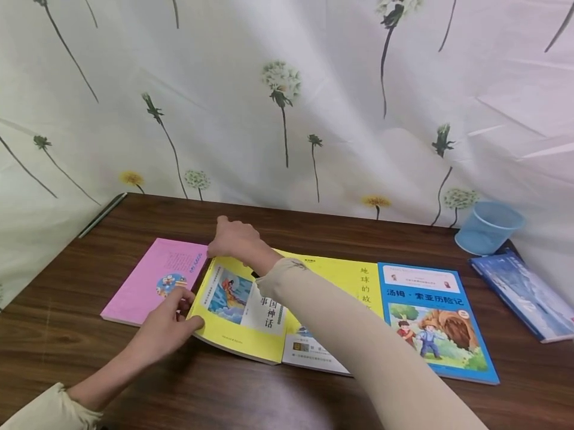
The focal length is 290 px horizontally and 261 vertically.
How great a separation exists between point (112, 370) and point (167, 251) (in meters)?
0.315

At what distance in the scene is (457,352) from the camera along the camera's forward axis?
474mm

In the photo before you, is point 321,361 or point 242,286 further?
point 242,286

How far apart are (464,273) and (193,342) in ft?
1.782

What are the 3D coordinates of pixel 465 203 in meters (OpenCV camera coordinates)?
(0.395, -0.027, 0.669)

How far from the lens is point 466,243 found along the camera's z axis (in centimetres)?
67.4

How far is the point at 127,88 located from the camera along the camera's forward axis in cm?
53.7

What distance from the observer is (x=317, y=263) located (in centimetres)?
60.5

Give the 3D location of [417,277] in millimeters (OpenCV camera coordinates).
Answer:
(257, 138, 587)

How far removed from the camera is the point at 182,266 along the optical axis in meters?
0.569

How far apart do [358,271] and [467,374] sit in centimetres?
23.5

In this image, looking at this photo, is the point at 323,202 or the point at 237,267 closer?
the point at 237,267

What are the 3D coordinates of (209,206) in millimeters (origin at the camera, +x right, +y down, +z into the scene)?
(-207, -25, 746)

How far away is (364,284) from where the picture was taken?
0.567 metres

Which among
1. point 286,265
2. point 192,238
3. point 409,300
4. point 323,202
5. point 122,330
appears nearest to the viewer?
point 286,265

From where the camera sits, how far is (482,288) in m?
0.588

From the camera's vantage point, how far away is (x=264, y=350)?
445mm

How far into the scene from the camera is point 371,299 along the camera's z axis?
54.3 centimetres

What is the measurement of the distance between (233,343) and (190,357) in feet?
0.257

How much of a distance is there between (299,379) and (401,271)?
0.307 metres

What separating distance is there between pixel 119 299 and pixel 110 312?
3.0 centimetres

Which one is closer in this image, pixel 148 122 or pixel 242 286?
pixel 242 286

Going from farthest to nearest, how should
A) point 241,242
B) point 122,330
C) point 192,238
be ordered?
1. point 192,238
2. point 122,330
3. point 241,242
